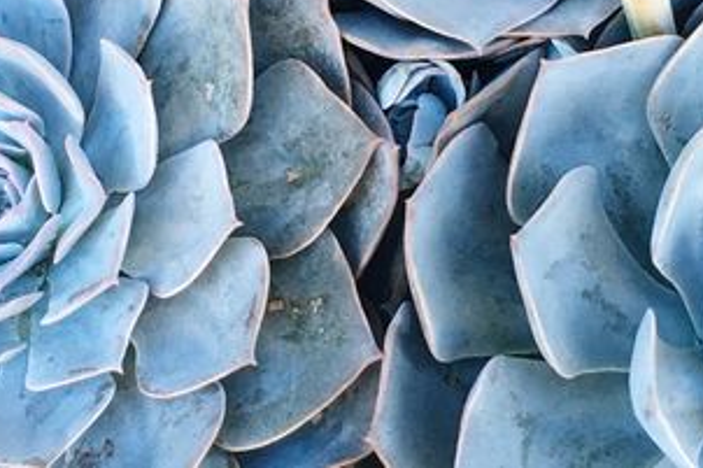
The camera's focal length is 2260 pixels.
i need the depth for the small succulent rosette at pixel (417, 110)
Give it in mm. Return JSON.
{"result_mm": 650}
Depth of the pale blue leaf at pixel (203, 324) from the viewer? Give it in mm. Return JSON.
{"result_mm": 605}
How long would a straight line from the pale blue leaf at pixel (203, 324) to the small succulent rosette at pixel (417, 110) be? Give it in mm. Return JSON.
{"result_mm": 93}
